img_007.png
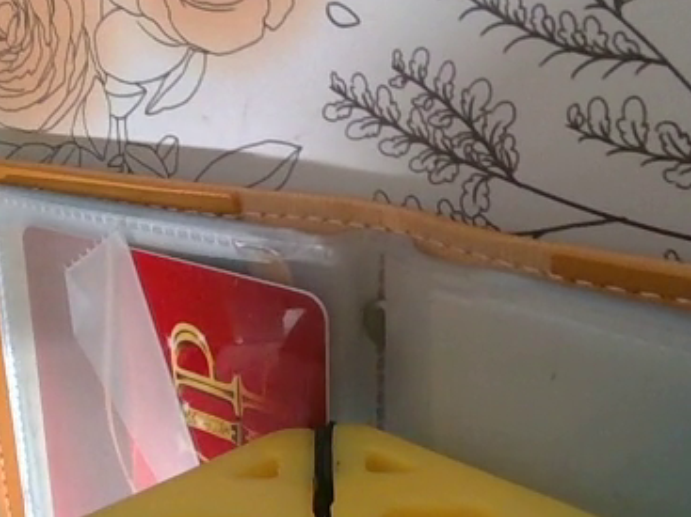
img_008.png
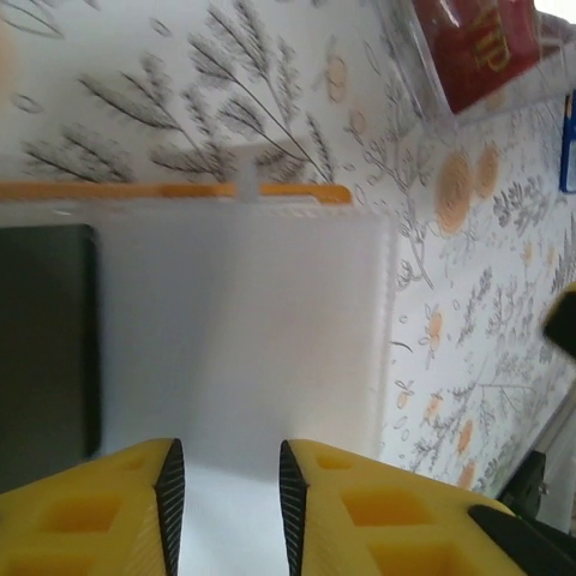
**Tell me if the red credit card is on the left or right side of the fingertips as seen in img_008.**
right

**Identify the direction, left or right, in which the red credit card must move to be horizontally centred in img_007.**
right

